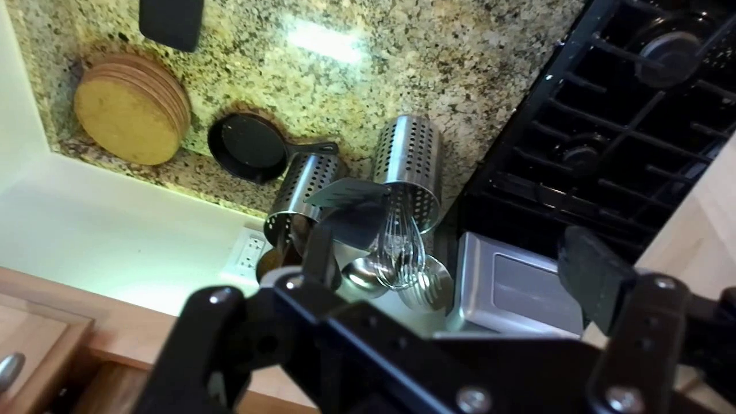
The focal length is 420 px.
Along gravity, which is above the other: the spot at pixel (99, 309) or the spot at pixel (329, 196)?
The spot at pixel (99, 309)
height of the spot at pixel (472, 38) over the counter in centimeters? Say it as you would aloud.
Zero centimetres
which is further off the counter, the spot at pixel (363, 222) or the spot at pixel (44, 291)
The spot at pixel (44, 291)
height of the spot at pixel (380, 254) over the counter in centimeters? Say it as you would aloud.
Twenty-two centimetres
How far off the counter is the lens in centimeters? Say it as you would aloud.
Sixty-four centimetres
